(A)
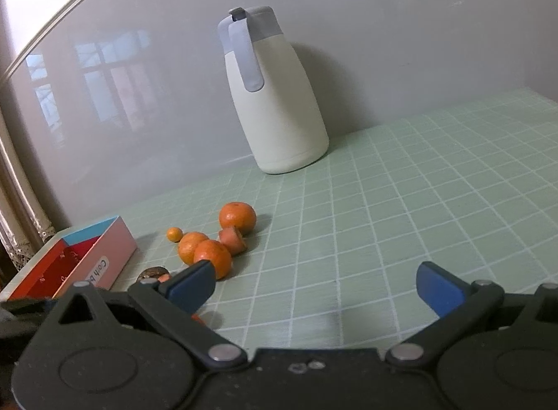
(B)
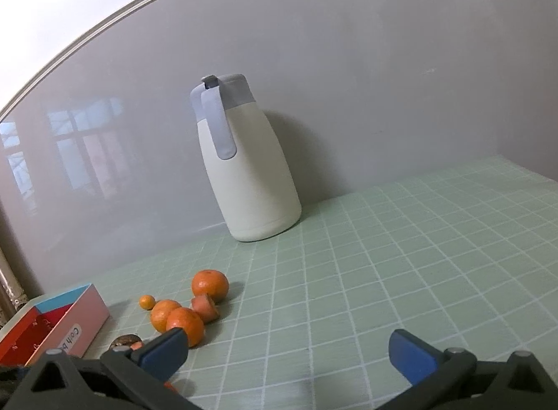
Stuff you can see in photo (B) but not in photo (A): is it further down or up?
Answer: Up.
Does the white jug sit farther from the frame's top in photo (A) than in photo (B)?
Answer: No.
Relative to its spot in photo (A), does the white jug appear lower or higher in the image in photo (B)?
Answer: Lower.
